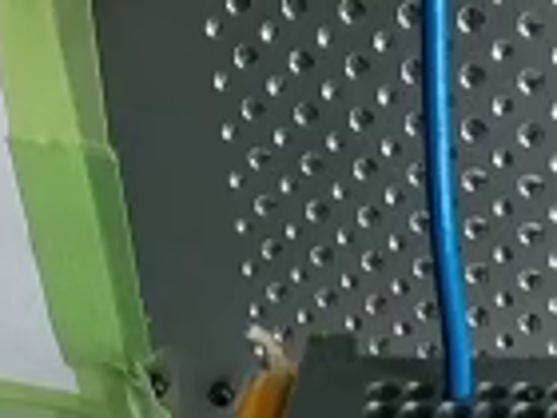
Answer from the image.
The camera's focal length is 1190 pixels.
Could you tell me how far apart the surface at (109,137) and the surface at (316,133) really are?
Answer: They're about 3.2 inches apart.
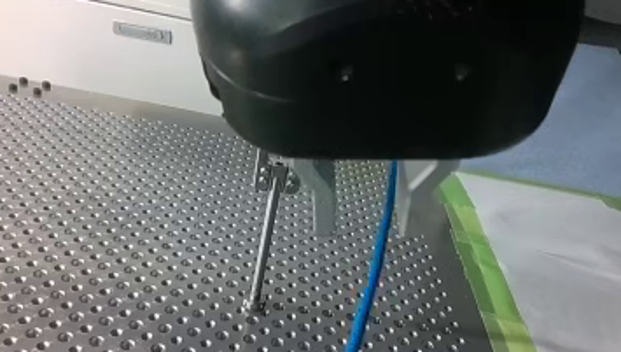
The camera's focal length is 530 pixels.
Could you tell me how far apart the surface at (439,270) and the surface at (104,67) really are?
Answer: They're about 37.4 inches apart.
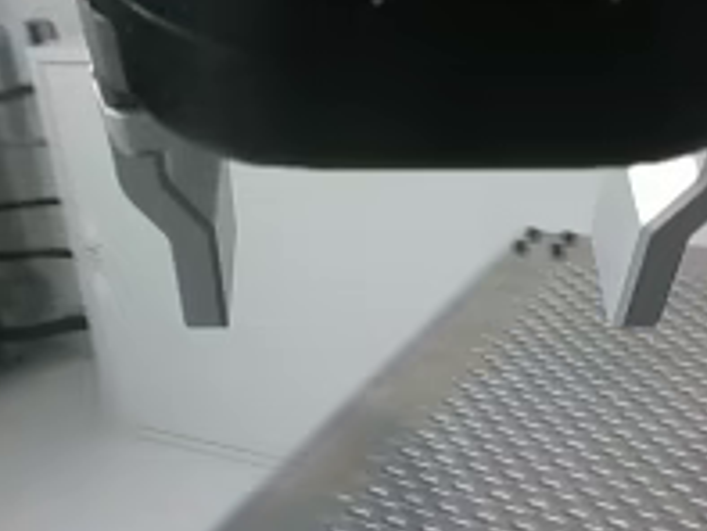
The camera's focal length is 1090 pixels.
Could you tell me how far apart the surface at (339,181) and the surface at (270,209) really are?
Answer: They're about 5.3 inches apart.
